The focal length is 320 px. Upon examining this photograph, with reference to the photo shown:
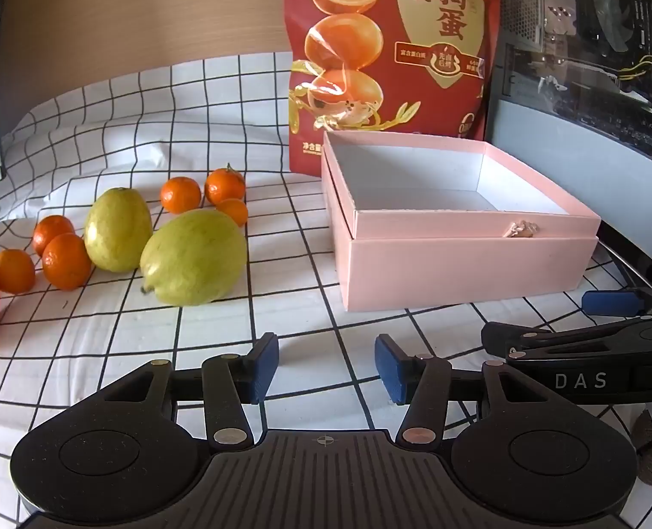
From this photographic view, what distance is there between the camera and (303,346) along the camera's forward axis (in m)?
0.17

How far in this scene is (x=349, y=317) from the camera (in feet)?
0.63

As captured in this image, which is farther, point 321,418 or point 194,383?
point 321,418

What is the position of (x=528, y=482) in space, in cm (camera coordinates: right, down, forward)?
(3.7, 3.9, 3.9)

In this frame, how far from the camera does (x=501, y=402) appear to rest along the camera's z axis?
65 millimetres

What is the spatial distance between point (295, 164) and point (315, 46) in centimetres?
15.0

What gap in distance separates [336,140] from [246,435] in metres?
0.31

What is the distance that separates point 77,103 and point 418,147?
0.47 meters

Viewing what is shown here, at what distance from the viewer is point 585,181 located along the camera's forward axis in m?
0.25

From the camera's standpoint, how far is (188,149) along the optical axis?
1.120 ft

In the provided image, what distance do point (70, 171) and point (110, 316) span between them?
0.28 metres

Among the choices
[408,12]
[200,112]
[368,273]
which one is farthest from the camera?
[200,112]

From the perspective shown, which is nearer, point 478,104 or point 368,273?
point 368,273

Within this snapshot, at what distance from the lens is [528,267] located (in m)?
0.18

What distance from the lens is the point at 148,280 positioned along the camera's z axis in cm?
16.1

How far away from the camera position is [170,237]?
16.3cm

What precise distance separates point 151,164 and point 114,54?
0.635 feet

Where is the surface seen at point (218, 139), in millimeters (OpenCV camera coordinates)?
(-132, -154, 358)

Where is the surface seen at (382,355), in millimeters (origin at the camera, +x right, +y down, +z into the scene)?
(23, 38, 129)

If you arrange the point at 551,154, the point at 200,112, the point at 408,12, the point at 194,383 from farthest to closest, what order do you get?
the point at 200,112
the point at 551,154
the point at 408,12
the point at 194,383

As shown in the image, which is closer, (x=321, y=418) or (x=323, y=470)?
(x=323, y=470)

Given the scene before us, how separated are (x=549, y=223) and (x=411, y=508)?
0.20 m

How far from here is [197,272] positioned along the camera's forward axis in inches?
6.37
